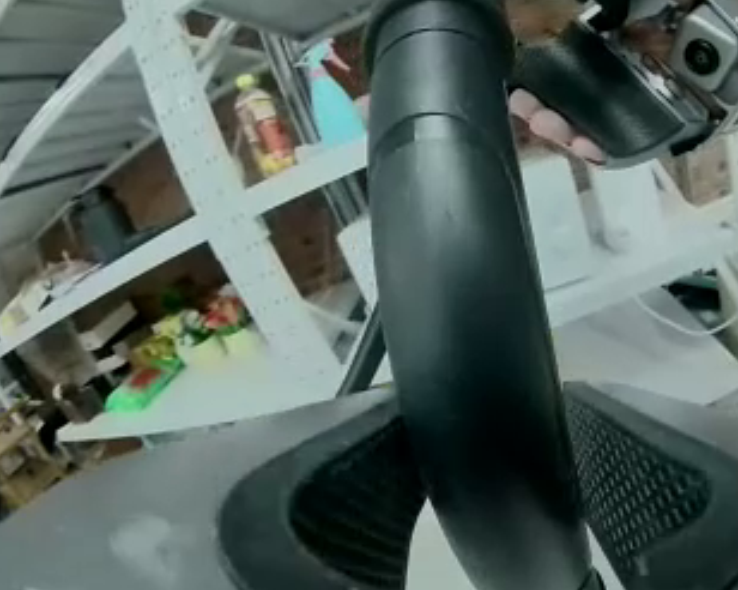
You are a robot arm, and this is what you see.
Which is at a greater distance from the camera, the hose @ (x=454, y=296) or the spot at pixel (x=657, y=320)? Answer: The spot at pixel (x=657, y=320) is the more distant one.
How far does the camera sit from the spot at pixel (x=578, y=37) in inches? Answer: I'd say 5.7 inches.
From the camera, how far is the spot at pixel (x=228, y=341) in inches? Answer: About 49.6 inches from the camera.
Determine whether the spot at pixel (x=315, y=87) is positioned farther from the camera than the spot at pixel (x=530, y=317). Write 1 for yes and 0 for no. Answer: 1
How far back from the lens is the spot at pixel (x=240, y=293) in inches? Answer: It's 30.7 inches away.
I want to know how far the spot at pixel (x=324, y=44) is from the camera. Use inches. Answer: That's 22.6 inches.
